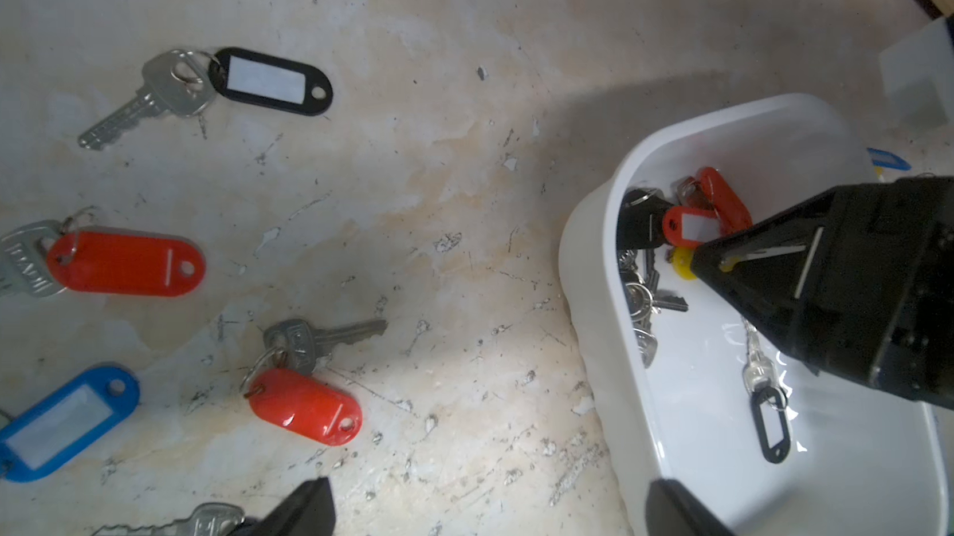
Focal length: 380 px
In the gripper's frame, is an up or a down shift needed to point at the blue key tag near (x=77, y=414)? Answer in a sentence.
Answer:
In the tool frame, the vertical direction toward the blue key tag near (x=77, y=414) is down.
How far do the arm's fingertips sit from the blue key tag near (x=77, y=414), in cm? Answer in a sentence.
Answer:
The Euclidean distance from the gripper fingertips to the blue key tag near (x=77, y=414) is 17.0 centimetres.
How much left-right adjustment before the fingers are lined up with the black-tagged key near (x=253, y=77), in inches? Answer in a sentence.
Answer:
The side offset from the fingertips to the black-tagged key near (x=253, y=77) works out to 4.3 inches left.
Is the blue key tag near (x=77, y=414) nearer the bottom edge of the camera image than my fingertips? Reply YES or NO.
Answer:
NO.
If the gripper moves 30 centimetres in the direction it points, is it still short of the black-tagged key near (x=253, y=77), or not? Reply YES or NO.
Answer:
NO.
